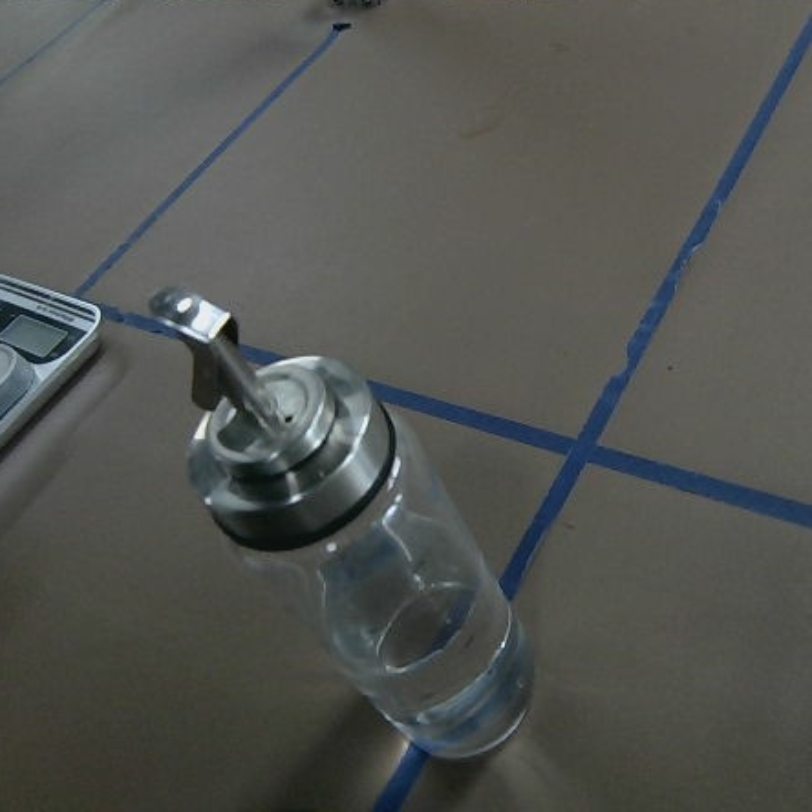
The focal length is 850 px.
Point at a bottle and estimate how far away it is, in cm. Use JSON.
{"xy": [326, 491], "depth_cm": 20.6}
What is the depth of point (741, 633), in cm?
31.7
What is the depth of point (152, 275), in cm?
57.5
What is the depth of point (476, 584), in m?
0.271
